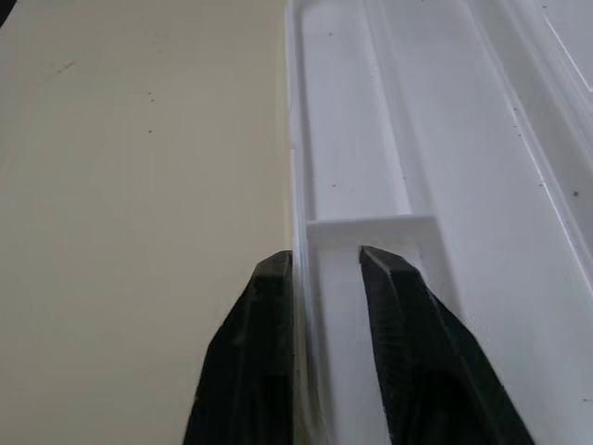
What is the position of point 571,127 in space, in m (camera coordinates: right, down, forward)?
(0.089, -0.031, 0.116)

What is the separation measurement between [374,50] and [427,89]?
0.094 ft

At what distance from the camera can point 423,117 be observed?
0.428ft

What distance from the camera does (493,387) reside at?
6.0 centimetres

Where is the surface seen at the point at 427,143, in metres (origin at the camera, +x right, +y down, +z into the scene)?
(0.046, -0.028, 0.126)

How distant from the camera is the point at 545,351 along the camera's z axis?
0.09 metres

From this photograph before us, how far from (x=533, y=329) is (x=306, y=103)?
100 millimetres

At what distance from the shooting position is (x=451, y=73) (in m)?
0.14

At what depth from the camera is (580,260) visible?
10.0 cm

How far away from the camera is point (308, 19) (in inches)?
6.29

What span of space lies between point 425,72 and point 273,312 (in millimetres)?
116

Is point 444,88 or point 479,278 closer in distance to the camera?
point 479,278

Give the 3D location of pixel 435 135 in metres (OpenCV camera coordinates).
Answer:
(0.050, -0.031, 0.127)

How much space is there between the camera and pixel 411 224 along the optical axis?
0.351 feet

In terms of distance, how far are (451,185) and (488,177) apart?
0.47 inches

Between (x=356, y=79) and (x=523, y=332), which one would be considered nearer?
(x=523, y=332)

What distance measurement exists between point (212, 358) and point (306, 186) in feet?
0.21

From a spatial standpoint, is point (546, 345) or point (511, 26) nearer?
point (546, 345)

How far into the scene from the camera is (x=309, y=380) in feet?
0.29

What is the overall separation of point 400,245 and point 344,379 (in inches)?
1.59

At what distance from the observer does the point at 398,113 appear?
0.428ft
